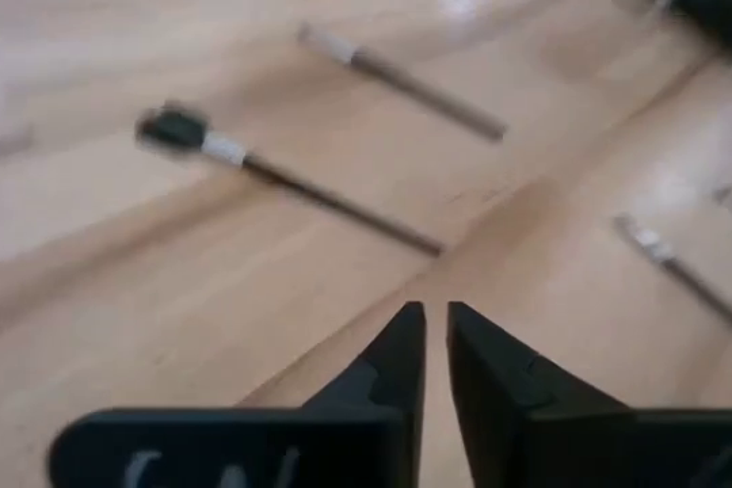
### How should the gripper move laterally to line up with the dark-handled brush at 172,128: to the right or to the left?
Left.

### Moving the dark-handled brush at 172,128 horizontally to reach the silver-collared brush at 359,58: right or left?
Right.

